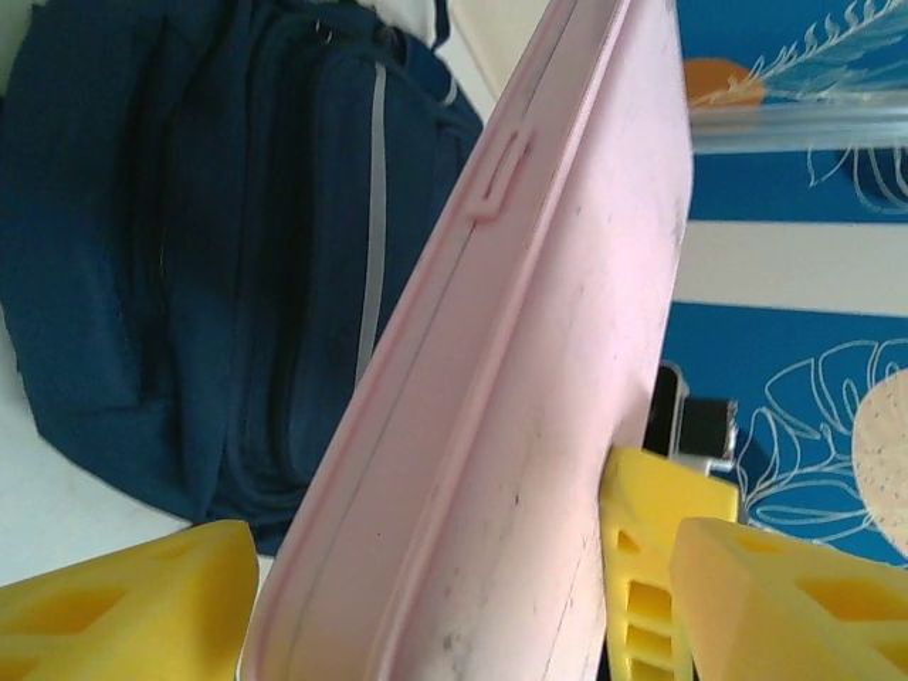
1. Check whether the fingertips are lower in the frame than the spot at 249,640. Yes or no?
no
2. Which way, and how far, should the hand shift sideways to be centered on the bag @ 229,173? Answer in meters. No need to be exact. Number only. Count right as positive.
-0.09
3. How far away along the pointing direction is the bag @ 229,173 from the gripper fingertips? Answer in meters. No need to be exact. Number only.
0.16
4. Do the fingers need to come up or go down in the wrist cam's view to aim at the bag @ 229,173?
up
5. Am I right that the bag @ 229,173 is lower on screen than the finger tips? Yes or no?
no
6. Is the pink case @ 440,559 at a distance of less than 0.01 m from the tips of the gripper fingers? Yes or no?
no
